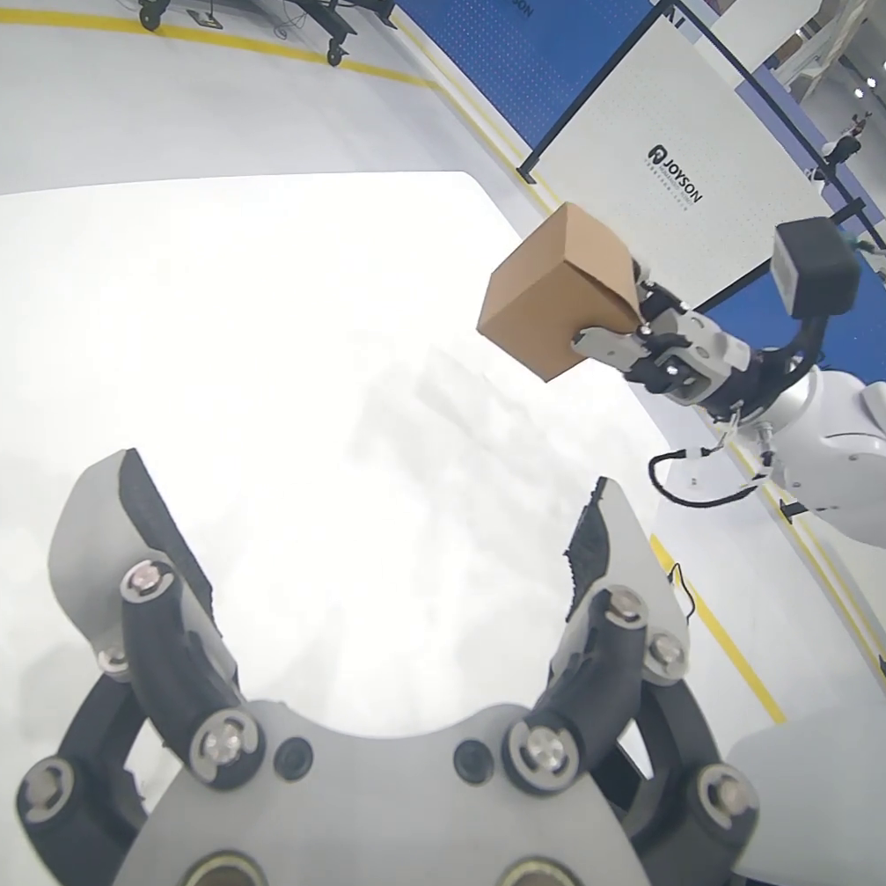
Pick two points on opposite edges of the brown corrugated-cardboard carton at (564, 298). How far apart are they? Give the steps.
Physical size ≈ 11.2 cm
Opposite edges: (510, 353), (621, 242)
Size in the image = √((621 - 510)² + (353 - 242)²) = 157 px
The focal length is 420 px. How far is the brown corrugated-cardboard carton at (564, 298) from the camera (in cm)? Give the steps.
Depth = focal length × physical size / size in the image = 420 × 11.2 / 157 = 30.0 cm
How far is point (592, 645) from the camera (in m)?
0.073
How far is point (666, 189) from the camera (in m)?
2.384
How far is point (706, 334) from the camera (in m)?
0.316
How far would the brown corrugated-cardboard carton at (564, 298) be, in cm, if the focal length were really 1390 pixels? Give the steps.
Depth = focal length × physical size / size in the image = 1390 × 11.2 / 157 = 99.2 cm
